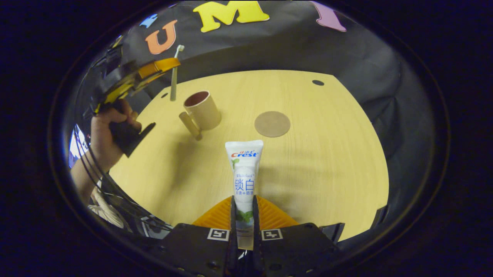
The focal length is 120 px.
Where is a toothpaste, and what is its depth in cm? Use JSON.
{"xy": [244, 165], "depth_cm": 12.7}
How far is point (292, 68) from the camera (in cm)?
49.0
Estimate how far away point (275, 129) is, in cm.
28.6
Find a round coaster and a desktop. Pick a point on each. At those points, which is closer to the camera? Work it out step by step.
Round coaster: at (272, 124), depth ~ 29.8 cm
Desktop: at (327, 153), depth ~ 22.9 cm
Comparison: 22.9 < 29.8
Answer: desktop
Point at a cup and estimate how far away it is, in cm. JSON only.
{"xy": [202, 109], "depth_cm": 26.2}
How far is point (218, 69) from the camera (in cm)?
55.3
